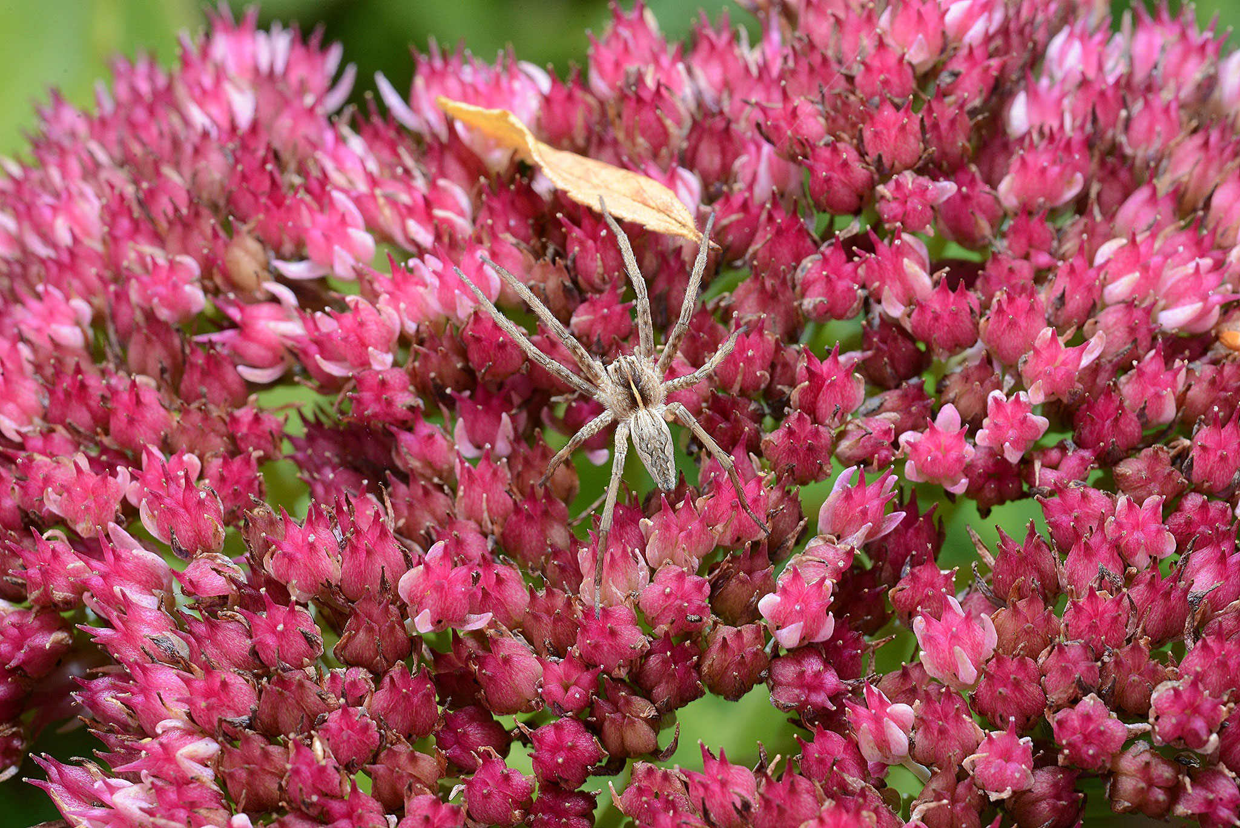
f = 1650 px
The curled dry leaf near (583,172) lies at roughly 0.16 m from the camera.
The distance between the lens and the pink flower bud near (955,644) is 0.13 m.
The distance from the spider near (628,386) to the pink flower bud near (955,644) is 0.04 m.
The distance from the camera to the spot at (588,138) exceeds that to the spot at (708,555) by 0.03 m.
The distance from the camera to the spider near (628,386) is 0.15 m.
